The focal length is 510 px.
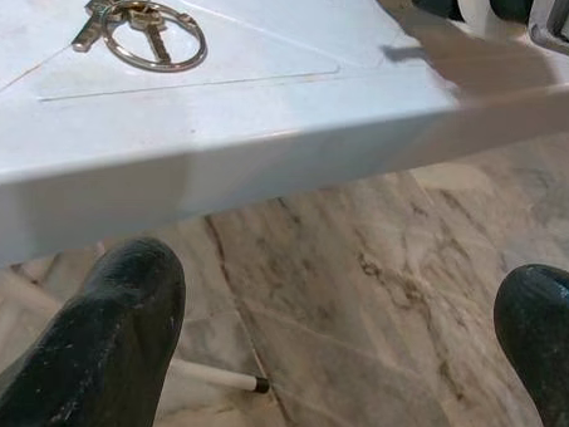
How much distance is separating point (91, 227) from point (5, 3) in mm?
105

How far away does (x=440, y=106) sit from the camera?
233 millimetres

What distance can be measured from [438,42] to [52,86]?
0.20 metres

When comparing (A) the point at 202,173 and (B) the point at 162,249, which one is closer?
(B) the point at 162,249

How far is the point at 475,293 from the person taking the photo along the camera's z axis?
1123 millimetres

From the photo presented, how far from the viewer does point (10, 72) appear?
187 mm

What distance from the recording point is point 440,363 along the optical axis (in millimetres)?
981

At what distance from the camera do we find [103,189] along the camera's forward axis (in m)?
0.17

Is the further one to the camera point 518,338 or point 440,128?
point 440,128

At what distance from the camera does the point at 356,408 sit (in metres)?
0.88

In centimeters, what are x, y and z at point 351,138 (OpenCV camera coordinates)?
(2.8, -3.1, 21.5)

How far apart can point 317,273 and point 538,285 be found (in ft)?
3.16

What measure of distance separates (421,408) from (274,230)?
1.507 feet

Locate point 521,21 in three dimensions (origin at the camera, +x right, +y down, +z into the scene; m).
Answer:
(0.107, -0.086, 0.228)

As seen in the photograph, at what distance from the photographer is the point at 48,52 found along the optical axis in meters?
0.20

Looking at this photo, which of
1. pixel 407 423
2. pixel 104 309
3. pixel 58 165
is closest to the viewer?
pixel 104 309

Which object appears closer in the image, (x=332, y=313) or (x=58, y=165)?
(x=58, y=165)

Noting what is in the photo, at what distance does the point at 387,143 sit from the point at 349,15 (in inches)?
3.48

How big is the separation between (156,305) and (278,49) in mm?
183

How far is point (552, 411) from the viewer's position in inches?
3.09

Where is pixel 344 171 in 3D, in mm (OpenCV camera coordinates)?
(27, -18, 228)

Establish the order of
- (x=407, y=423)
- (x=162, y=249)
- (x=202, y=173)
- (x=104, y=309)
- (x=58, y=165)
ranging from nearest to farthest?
1. (x=104, y=309)
2. (x=162, y=249)
3. (x=58, y=165)
4. (x=202, y=173)
5. (x=407, y=423)

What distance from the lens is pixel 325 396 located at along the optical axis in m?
0.88
